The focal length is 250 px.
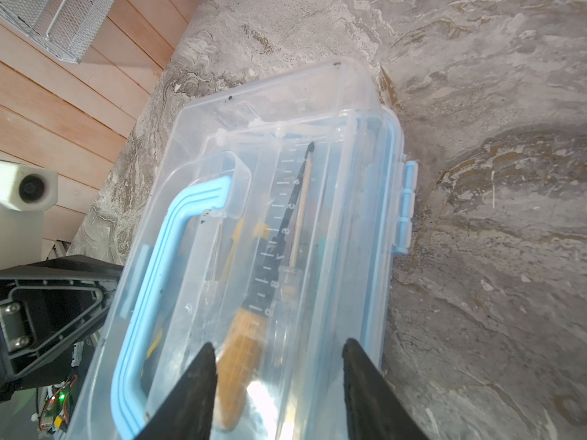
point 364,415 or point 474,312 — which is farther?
point 474,312

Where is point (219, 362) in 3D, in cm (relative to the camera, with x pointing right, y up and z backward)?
(-4.2, -7.4, -13.6)

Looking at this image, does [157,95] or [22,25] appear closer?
[22,25]

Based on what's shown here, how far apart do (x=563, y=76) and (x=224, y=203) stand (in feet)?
0.809

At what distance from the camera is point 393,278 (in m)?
0.195

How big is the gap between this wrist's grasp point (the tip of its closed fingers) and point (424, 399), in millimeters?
130

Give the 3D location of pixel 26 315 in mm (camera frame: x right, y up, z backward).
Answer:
(-179, -60, -150)

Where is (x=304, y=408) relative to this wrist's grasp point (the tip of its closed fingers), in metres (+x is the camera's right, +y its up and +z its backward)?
(0.013, -0.025, -0.010)

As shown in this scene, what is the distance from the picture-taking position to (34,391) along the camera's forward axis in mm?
388

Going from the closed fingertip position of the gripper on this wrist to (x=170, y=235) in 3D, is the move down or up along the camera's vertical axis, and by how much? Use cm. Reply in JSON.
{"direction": "up", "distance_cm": 3.9}

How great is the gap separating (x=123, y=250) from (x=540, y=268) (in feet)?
1.590

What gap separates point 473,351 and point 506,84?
0.604 ft

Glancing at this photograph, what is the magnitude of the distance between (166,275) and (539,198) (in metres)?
0.248

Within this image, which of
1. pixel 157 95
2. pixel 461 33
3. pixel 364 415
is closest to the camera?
pixel 364 415

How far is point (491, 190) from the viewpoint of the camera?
184mm

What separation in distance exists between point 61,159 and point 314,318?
0.673 metres

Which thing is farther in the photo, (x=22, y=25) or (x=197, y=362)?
(x=22, y=25)

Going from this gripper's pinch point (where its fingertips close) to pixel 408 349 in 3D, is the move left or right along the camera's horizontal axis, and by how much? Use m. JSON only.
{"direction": "right", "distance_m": 0.087}

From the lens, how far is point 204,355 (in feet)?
0.273

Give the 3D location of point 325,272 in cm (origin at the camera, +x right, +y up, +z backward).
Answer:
(1.4, -2.2, -11.4)

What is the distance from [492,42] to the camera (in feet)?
0.701

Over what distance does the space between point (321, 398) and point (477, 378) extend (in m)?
0.115

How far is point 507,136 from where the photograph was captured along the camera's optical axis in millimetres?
189

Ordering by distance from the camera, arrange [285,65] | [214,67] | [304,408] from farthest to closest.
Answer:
[214,67], [285,65], [304,408]

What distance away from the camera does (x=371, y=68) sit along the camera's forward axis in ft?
0.858

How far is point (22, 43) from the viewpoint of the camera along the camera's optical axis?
1.323ft

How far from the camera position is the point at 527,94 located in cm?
19.2
